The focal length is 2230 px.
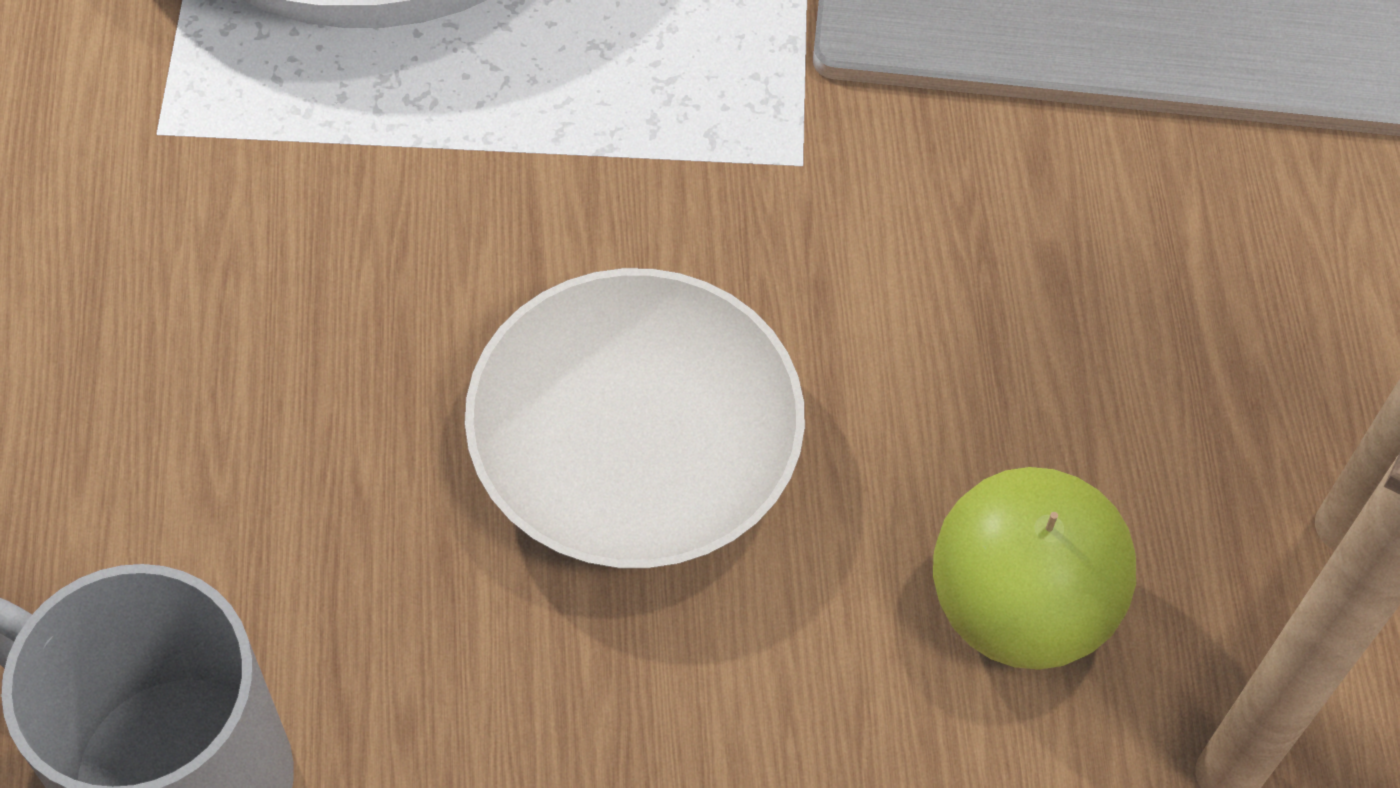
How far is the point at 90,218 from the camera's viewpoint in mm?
872

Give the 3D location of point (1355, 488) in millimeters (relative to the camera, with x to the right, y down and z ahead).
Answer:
(229, 33, 781)

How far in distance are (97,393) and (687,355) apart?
22.1 centimetres

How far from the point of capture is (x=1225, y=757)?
0.742 metres

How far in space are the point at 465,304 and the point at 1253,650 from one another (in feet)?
1.050

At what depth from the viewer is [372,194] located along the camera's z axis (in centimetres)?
88.1

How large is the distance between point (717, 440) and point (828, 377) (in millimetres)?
52

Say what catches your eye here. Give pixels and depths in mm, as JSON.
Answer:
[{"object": "bowl", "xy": [634, 418], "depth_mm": 832}]

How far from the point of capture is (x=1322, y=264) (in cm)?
87.7

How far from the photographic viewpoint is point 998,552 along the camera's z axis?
29.42 inches

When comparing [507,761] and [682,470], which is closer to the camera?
[507,761]

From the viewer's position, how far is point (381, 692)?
782 millimetres

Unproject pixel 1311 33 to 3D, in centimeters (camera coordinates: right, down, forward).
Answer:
(25.1, -14.8, 91.6)

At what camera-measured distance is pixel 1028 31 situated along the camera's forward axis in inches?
35.95

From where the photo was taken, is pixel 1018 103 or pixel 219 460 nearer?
pixel 219 460

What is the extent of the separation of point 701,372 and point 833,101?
14.1cm

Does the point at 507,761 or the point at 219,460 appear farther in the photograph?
the point at 219,460

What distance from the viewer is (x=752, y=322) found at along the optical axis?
82.6 cm
